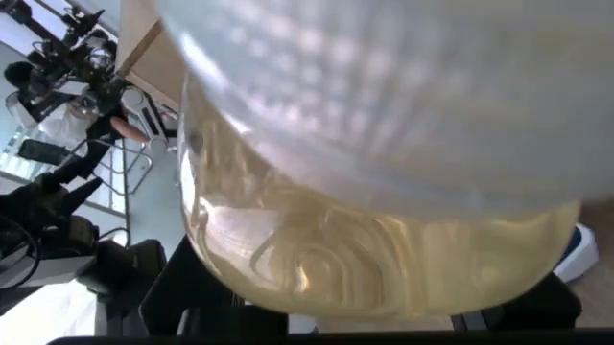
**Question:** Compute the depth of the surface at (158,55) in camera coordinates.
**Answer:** 24.7 inches

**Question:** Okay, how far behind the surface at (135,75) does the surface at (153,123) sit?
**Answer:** 46.6 inches

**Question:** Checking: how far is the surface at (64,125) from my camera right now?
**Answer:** 95.6 inches

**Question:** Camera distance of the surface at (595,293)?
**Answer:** 9.5 inches

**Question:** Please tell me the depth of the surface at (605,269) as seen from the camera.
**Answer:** 9.6 inches

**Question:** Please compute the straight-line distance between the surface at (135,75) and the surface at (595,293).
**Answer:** 29.7 inches

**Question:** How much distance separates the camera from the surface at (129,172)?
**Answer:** 124.6 inches

